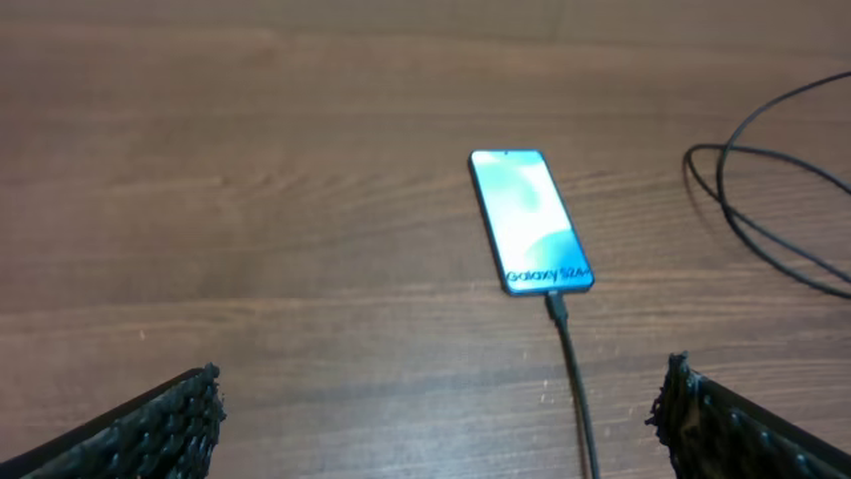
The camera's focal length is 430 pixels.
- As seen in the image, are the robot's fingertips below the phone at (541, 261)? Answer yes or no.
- Yes
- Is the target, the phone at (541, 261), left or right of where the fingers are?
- Right
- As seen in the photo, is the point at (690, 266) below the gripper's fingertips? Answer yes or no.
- No
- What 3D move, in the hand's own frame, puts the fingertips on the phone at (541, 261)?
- 9.4 centimetres right, then 9.8 centimetres down, then 23.8 centimetres forward
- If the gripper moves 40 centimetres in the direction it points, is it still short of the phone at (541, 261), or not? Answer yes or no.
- No
